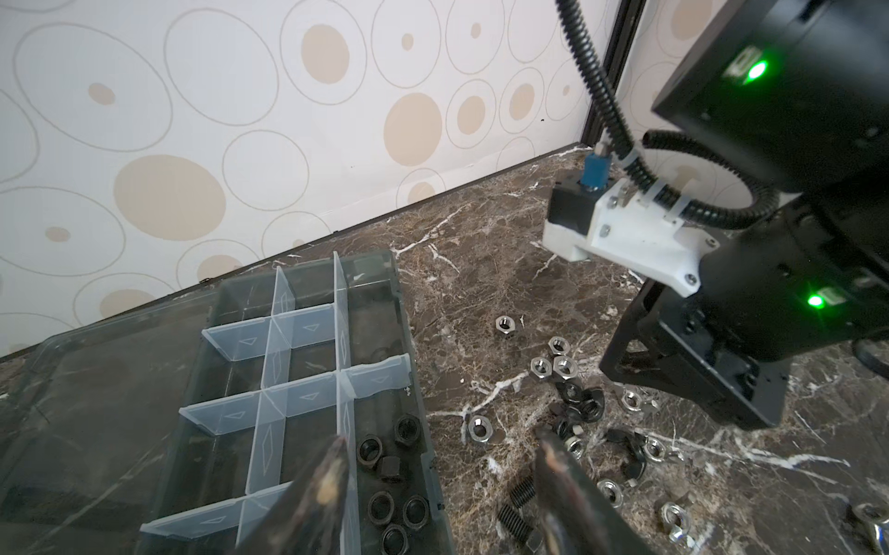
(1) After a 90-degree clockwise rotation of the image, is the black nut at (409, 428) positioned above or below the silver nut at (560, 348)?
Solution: Above
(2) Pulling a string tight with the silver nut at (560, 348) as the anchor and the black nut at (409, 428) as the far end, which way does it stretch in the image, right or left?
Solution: Left
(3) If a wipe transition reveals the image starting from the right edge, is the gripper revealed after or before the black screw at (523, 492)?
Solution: After
